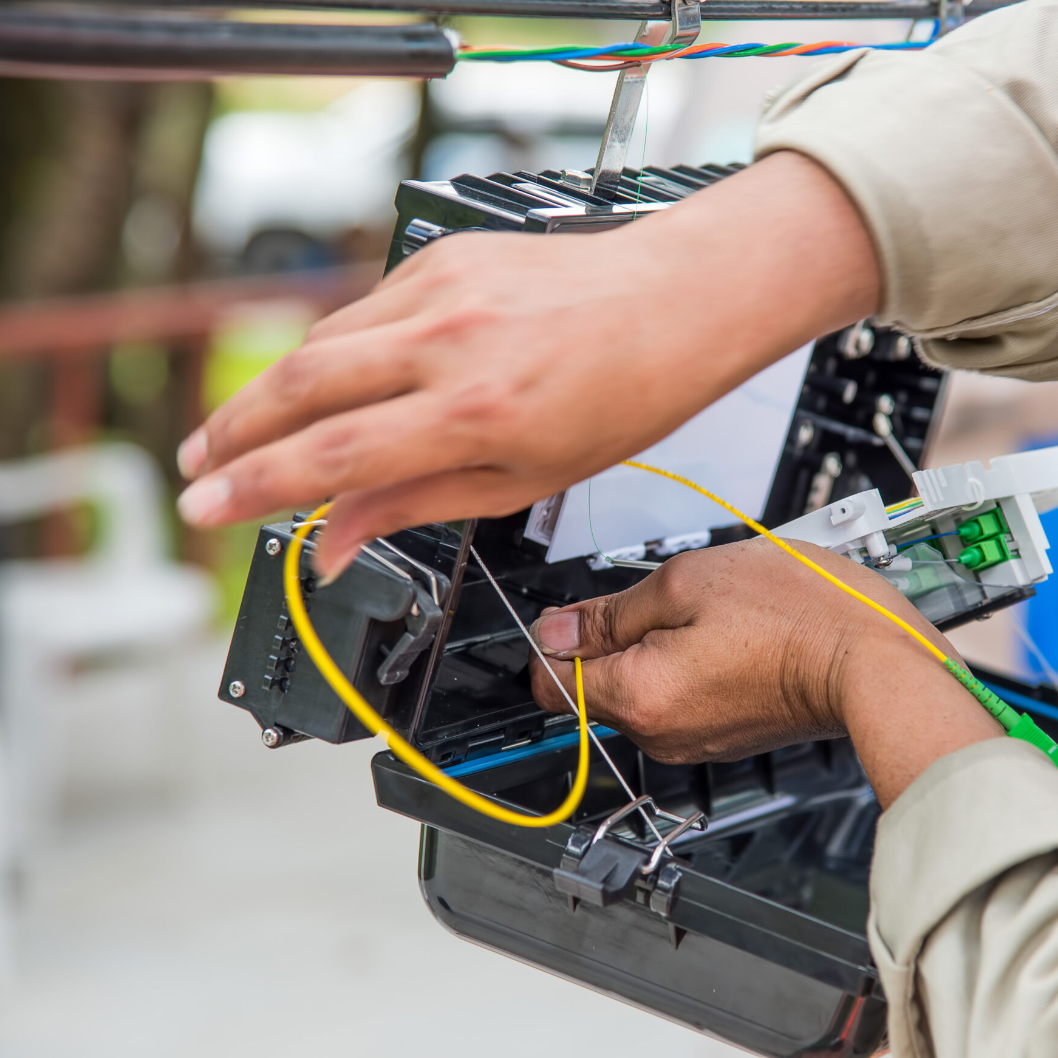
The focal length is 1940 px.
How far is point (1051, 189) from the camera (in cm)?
57.8
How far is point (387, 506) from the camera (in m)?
0.538
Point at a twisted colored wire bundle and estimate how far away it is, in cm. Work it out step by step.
Pixel: (665, 50)
Edge pixels: (460, 54), (926, 40)
Span in the image = √((926 - 460)² + (54 - 40)²) = 466 px
Physical span ≈ 16.3 cm
Depth = focal length · physical span / span in the image = 1940 · 16.3 / 466 = 67.9 cm
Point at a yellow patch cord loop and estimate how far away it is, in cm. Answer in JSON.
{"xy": [959, 671], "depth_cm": 66.0}
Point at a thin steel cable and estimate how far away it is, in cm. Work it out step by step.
Pixel: (565, 691)
Edge pixels: (472, 545), (662, 840)
Span in the image = √((662 - 472)² + (840 - 545)²) = 351 px
Physical span ≈ 12.4 cm
Depth = focal length · physical span / span in the image = 1940 · 12.4 / 351 = 68.5 cm
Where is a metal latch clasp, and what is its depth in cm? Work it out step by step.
Pixel: (615, 856)
Edge pixels: (557, 889), (702, 812)
Span in the image = √((702 - 557)² + (889 - 812)²) = 164 px
Physical span ≈ 5.3 cm
Depth = focal length · physical span / span in the image = 1940 · 5.3 / 164 = 62.7 cm
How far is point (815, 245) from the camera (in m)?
0.550
